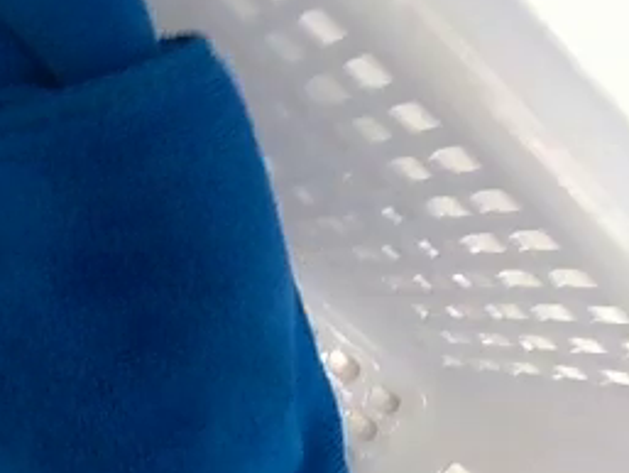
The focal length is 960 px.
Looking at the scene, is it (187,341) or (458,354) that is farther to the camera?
(458,354)

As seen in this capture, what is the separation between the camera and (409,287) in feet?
0.729

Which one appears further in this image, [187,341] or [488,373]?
[488,373]

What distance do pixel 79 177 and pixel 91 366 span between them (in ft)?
0.106

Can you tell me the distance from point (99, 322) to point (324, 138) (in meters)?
0.058

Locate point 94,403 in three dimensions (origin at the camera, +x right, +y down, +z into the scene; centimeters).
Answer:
(-3.9, 2.9, 16.2)

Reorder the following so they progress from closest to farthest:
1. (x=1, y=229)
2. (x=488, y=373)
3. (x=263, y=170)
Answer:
(x=1, y=229)
(x=263, y=170)
(x=488, y=373)

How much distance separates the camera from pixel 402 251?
0.689 ft

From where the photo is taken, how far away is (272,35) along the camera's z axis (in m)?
0.168

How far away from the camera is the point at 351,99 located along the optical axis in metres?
0.170

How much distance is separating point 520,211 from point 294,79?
0.150 ft

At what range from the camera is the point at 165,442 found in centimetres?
16.9

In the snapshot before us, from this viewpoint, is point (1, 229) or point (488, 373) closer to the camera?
point (1, 229)

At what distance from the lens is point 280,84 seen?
18.0 centimetres

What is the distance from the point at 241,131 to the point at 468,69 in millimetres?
41

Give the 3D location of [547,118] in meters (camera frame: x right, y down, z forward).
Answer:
(0.034, -0.017, 0.150)

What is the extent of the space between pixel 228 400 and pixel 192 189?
0.041 m

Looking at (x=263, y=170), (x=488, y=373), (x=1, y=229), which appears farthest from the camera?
(x=488, y=373)

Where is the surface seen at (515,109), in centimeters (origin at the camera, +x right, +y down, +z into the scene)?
(3.0, -1.9, 15.0)

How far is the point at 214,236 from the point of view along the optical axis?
0.543ft

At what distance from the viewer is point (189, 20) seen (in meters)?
0.179

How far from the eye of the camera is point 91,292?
6.19 inches
